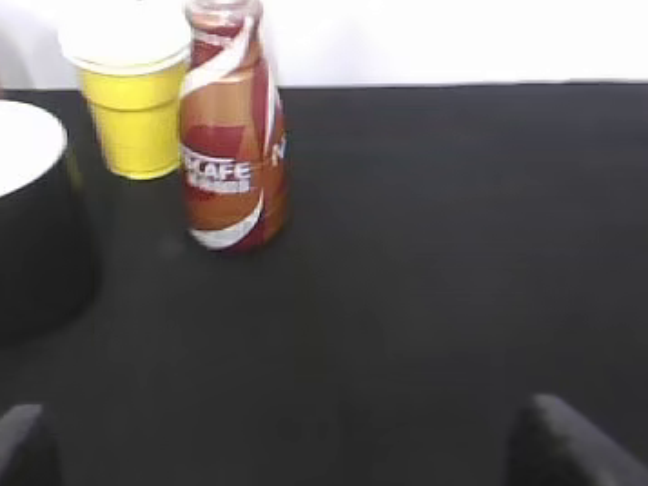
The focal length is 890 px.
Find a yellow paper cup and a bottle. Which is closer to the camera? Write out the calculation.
Yellow paper cup: pixel (138, 116), depth ≈ 46.6 cm
Bottle: pixel (231, 107), depth ≈ 38.5 cm
Compare the depths: 38.5 < 46.6
Answer: bottle
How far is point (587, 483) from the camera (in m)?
0.090
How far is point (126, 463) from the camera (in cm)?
34.3
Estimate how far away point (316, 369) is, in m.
0.375
